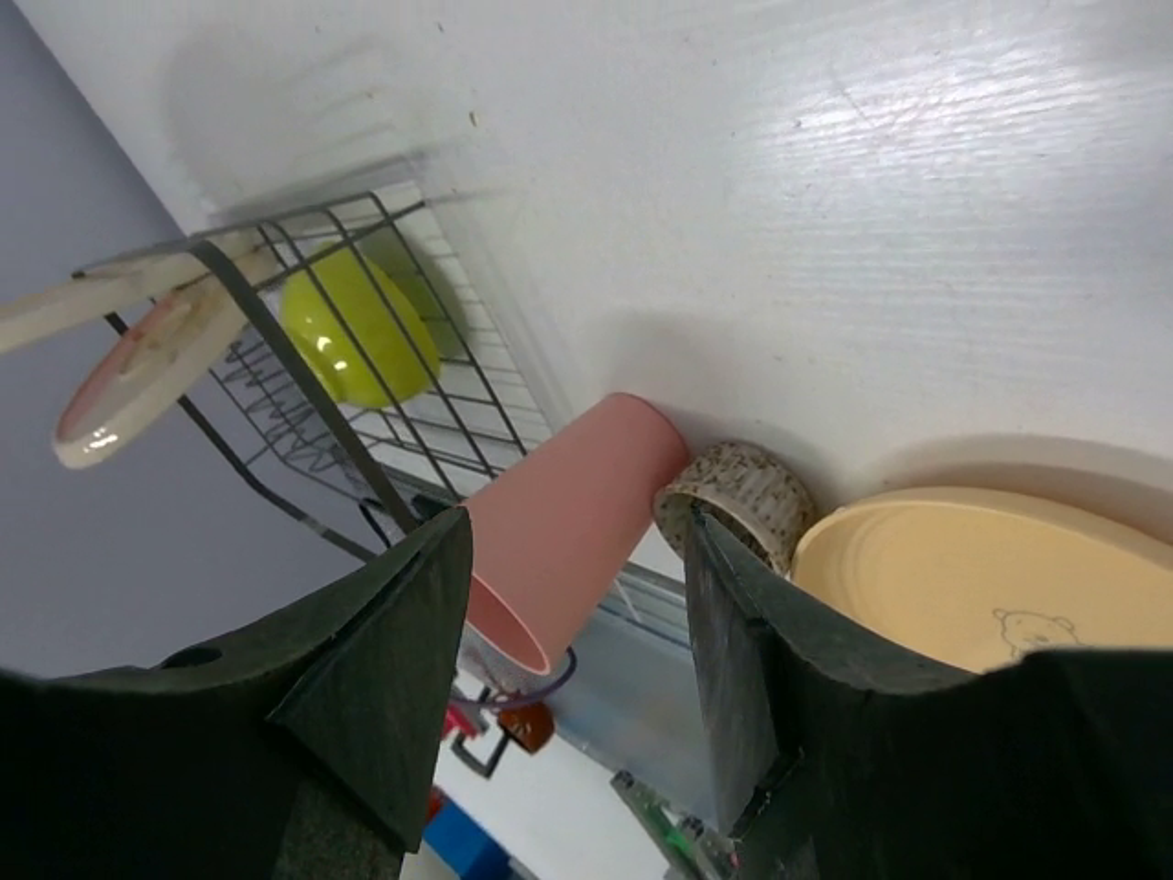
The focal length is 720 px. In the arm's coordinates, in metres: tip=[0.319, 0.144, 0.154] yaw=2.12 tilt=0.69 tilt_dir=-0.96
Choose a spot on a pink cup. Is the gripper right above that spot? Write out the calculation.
Pink cup: at (563, 517)
Where the gripper would land: (889, 206)
Offset right in the picture ~ -0.070 m
Offset up in the picture ~ -0.151 m
Picture right, in the arm's axes = (cos(yaw), sin(yaw)) = (cos(2.12), sin(2.12)) = (-0.522, 0.853)
Picture up, in the arm's axes = (-sin(yaw), cos(yaw)) = (-0.853, -0.522)
Move = offset right * picture right + offset up * picture up = -0.070 * (-0.522, 0.853) + (-0.151) * (-0.853, -0.522) = (0.165, 0.019) m
New position = tip + move = (0.319, 0.144) + (0.165, 0.019) = (0.484, 0.163) m
Length of the move = sqrt(0.165**2 + 0.019**2) = 0.166 m
Lined up (within 0.02 m)? 0.166 >= 0.02, so no
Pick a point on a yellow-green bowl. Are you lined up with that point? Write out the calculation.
Yellow-green bowl: at (319, 338)
Where the gripper would land: (889, 206)
Offset right in the picture ~ -0.256 m
Offset up in the picture ~ -0.155 m
Picture right, in the arm's axes = (cos(yaw), sin(yaw)) = (cos(2.12), sin(2.12)) = (-0.522, 0.853)
Picture up, in the arm's axes = (-sin(yaw), cos(yaw)) = (-0.853, -0.522)
Move = offset right * picture right + offset up * picture up = -0.256 * (-0.522, 0.853) + (-0.155) * (-0.853, -0.522) = (0.266, -0.137) m
New position = tip + move = (0.319, 0.144) + (0.266, -0.137) = (0.585, 0.007) m
Length of the move = sqrt(0.266**2 + (-0.137)**2) = 0.299 m
Lined up (within 0.02 m)? 0.299 >= 0.02, so no
